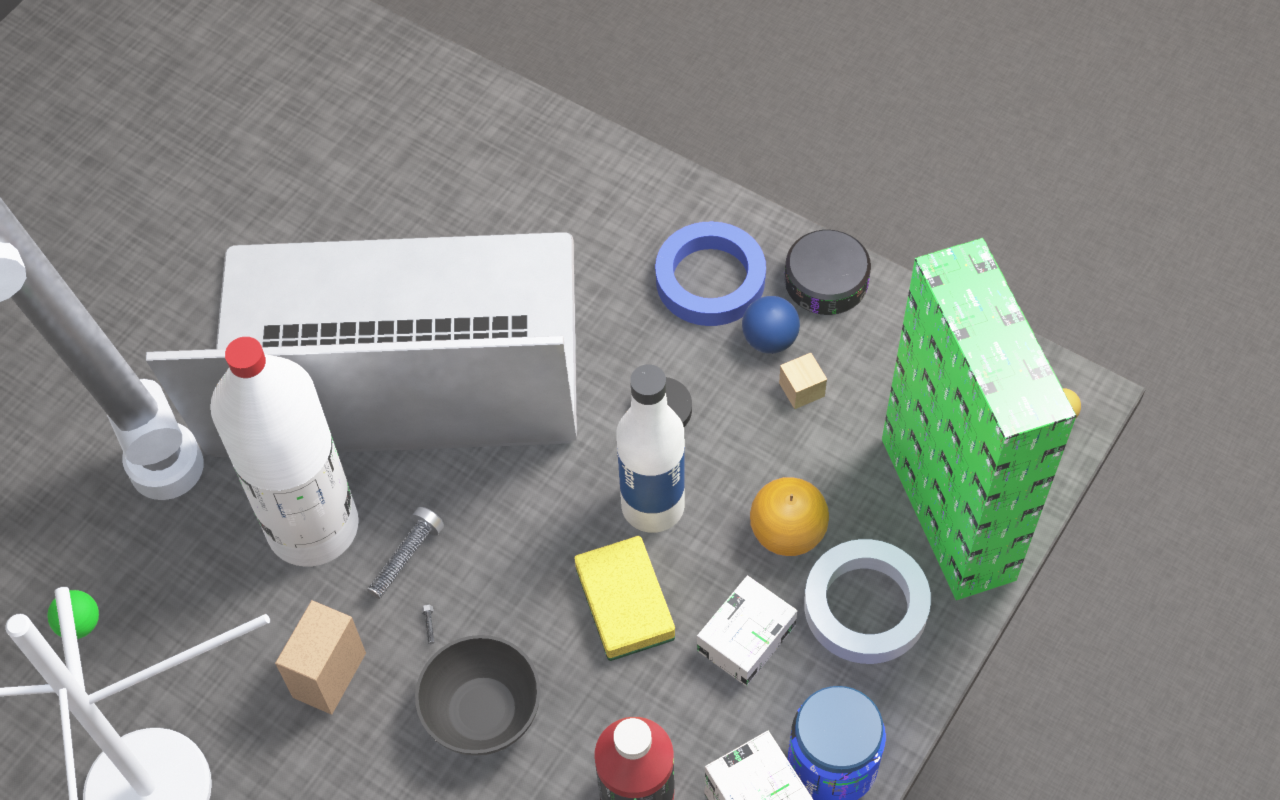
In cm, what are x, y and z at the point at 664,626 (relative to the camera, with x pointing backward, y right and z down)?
(-166.9, 2.2, 20.3)

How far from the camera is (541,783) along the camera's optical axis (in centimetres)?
162.7

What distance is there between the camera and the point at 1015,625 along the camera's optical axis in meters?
2.38

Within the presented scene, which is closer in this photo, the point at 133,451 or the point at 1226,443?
the point at 133,451

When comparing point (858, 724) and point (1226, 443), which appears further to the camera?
point (1226, 443)

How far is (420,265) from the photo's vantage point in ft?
6.20

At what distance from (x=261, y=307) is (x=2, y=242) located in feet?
1.55

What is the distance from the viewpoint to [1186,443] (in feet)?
8.22

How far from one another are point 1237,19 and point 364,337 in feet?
5.45

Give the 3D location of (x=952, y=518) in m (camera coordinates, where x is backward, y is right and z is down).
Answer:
(-1.637, 0.275, 0.104)

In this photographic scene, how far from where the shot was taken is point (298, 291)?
187.7 centimetres

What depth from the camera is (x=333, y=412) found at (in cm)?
170.5

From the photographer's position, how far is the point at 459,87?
2.02 metres

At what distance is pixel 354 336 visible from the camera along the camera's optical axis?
1849mm

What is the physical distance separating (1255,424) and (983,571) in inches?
39.72

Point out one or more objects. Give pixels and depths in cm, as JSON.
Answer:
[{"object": "box", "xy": [321, 657], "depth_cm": 160.1}]

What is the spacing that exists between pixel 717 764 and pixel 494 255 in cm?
60.4
